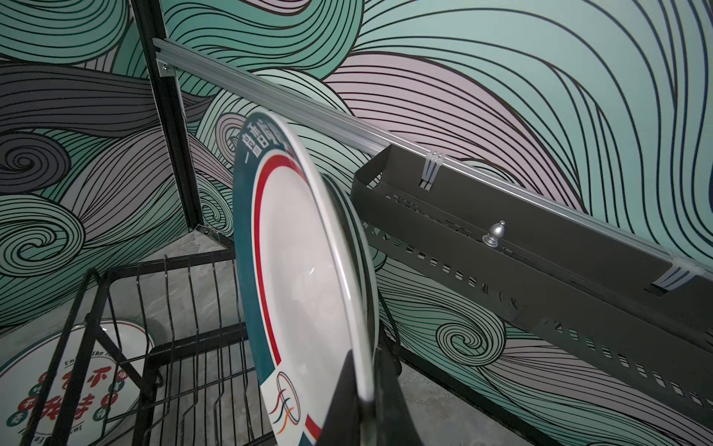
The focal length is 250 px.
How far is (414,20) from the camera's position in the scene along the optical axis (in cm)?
29.4

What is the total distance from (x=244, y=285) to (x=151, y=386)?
298 mm

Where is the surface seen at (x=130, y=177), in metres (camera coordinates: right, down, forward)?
(-0.495, -0.083, 0.522)

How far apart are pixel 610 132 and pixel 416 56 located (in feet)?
0.742

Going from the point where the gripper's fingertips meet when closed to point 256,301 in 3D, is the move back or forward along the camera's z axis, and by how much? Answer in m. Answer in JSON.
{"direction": "forward", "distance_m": 0.118}

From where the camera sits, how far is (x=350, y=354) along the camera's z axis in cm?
8.9

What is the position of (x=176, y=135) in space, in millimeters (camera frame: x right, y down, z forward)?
(-420, -174, 550)

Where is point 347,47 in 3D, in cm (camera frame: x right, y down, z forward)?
(-2.6, -21.8, 34.0)

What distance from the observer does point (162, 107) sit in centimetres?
51.4

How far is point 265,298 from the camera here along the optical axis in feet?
0.668

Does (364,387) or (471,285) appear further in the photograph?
(471,285)

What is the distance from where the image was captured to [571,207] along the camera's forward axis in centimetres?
31.2

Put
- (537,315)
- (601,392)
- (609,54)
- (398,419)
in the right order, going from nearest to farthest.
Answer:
(398,419) < (537,315) < (609,54) < (601,392)

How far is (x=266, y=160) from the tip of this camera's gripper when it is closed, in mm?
125

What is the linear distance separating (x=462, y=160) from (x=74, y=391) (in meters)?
0.437

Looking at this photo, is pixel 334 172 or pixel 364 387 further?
pixel 334 172

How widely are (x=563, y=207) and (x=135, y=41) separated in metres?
0.722

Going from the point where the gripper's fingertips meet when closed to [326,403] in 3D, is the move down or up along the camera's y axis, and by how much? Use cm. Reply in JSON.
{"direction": "down", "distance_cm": 5.7}

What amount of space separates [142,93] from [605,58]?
71.4cm

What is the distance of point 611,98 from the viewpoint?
0.828ft

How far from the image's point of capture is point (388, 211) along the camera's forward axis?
0.238m

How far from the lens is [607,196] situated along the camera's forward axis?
0.953 feet

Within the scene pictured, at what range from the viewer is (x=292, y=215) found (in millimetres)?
163

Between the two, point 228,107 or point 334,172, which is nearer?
point 334,172

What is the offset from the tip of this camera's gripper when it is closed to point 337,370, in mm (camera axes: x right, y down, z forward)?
(-16, 34, 55)

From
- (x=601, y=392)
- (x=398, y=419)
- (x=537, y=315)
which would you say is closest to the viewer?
(x=398, y=419)
